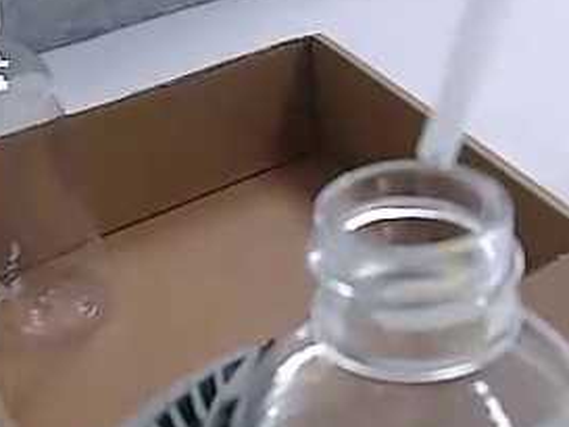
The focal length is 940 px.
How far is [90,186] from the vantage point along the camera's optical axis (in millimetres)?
342

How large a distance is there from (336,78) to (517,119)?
0.08 m

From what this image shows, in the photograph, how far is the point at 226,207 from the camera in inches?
13.99

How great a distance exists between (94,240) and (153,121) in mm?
47

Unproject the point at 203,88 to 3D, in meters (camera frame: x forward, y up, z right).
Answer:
(0.345, 0.046, -0.029)

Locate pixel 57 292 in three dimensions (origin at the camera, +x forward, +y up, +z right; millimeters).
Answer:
(325, -26, -76)

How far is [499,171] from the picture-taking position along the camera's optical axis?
27.2 centimetres

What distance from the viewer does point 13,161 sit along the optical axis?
0.28 meters

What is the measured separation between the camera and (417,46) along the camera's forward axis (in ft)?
1.45

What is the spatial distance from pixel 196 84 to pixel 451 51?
143 mm

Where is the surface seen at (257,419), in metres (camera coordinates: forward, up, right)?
(0.106, -0.023, -0.003)

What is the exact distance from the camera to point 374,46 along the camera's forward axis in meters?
0.45

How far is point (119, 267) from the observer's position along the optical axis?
337mm

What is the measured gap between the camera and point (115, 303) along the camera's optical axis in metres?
0.32

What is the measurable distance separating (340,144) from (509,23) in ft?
0.44

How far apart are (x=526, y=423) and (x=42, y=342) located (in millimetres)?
237

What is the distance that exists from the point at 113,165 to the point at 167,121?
0.03m

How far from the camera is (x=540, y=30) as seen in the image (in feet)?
1.43
